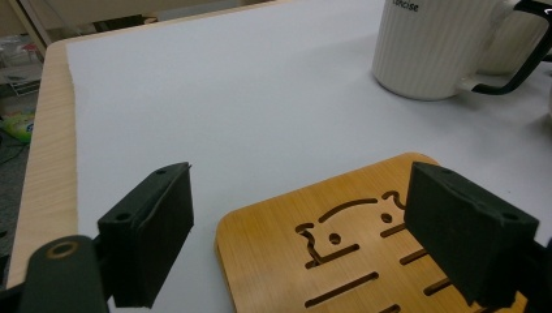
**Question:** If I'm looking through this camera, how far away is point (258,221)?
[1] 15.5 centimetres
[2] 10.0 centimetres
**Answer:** [1] 15.5 centimetres

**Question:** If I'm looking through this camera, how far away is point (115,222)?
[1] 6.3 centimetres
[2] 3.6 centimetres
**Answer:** [1] 6.3 centimetres

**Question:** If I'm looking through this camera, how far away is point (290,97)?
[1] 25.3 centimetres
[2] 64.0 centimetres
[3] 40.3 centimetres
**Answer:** [1] 25.3 centimetres

